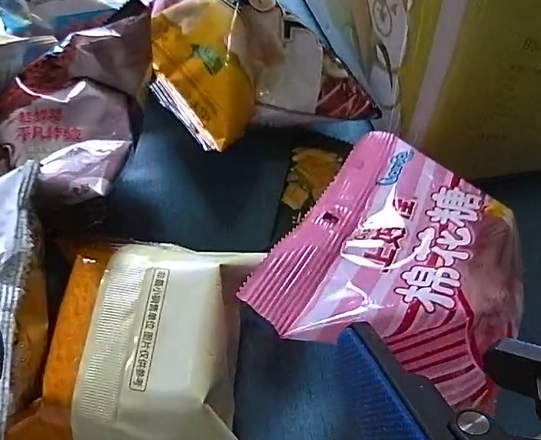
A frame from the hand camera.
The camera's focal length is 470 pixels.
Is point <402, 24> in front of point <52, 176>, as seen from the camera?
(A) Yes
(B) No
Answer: B
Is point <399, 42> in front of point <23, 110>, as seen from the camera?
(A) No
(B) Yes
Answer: A
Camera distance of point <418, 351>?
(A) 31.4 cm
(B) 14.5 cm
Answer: B
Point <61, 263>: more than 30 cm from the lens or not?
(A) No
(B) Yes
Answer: A
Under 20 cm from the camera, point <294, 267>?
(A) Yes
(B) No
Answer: A
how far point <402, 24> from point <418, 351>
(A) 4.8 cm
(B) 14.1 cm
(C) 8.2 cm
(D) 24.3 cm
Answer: B
